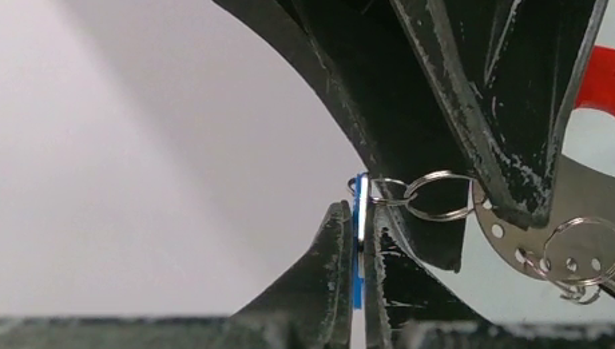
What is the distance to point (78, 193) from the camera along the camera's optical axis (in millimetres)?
681

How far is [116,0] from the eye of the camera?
74.0 centimetres

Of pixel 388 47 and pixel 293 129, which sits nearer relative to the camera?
pixel 388 47

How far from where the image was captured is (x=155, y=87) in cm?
73.3

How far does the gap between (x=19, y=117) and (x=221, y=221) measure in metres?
0.254

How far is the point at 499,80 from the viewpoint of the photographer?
14.1cm

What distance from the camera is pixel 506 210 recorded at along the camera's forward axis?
131mm

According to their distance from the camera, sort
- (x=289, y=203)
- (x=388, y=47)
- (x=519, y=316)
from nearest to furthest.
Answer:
(x=388, y=47)
(x=519, y=316)
(x=289, y=203)

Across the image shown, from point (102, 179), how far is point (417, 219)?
59.4 centimetres

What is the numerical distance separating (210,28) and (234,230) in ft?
0.884

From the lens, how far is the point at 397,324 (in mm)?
75

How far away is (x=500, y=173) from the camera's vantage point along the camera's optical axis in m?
0.131

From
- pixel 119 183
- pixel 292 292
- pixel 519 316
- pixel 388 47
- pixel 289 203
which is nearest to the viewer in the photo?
pixel 292 292

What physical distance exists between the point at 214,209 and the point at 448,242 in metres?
0.583

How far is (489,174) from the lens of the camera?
0.434 ft

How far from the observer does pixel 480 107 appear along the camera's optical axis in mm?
136

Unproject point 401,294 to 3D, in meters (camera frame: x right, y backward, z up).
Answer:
(0.015, -0.088, -0.018)

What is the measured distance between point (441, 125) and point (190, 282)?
571 millimetres

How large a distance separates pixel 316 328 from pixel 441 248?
9.3 cm

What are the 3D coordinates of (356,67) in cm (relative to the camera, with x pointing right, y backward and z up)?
(1.5, -17.4, 3.3)

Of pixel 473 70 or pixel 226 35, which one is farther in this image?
pixel 226 35

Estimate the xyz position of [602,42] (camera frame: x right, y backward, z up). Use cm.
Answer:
(28.8, -52.7, 12.9)

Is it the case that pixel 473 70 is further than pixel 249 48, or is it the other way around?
pixel 249 48
